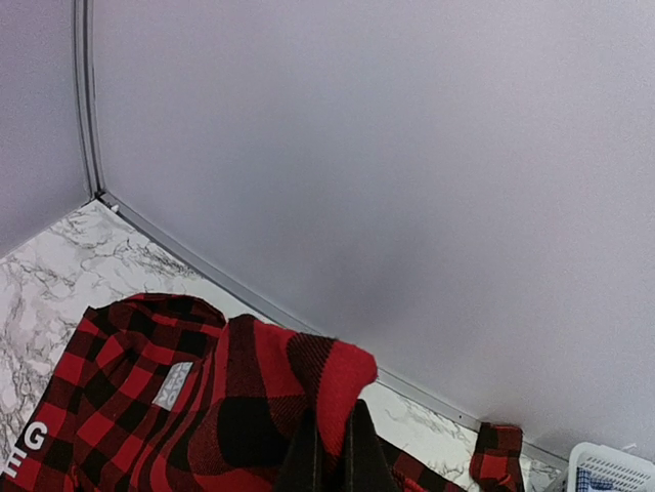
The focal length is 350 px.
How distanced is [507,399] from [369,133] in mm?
385

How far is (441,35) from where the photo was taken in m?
0.249

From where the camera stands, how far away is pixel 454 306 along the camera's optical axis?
0.375 m

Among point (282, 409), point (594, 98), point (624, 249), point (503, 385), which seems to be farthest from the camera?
point (503, 385)

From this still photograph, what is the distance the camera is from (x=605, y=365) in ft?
0.997

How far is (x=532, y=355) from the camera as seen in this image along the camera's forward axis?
35.1 cm

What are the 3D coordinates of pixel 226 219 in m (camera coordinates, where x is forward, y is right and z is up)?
(0.493, -0.132, 0.034)

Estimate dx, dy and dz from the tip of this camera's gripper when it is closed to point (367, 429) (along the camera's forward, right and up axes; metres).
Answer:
(-0.018, 0.011, 0.007)

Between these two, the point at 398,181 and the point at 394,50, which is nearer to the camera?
the point at 394,50

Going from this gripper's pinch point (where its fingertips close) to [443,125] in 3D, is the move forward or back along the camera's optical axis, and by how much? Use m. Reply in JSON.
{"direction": "forward", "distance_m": 0.195}

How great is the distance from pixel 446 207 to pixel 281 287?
0.887 ft

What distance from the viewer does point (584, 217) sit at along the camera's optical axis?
0.844 ft

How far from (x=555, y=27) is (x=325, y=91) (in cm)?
22.3

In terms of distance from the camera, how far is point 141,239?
565 millimetres

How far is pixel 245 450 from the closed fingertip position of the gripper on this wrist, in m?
0.034

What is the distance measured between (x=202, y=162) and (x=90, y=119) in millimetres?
317

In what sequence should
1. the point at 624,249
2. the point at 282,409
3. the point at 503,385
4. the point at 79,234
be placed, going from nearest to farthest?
the point at 282,409 < the point at 624,249 < the point at 503,385 < the point at 79,234

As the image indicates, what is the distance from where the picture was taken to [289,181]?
1.335ft

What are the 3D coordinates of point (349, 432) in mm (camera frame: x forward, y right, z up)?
(75, 7, -44)

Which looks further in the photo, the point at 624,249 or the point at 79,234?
the point at 79,234

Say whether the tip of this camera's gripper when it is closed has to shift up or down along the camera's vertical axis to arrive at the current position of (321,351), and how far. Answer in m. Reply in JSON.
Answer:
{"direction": "up", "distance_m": 0.024}

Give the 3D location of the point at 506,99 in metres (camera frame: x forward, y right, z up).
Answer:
(0.250, 0.156, 0.120)

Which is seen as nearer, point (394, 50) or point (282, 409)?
point (282, 409)

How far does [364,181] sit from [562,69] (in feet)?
0.727

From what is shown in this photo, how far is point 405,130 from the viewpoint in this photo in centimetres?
30.9

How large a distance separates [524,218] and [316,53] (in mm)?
254

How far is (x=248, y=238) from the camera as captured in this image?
0.490m
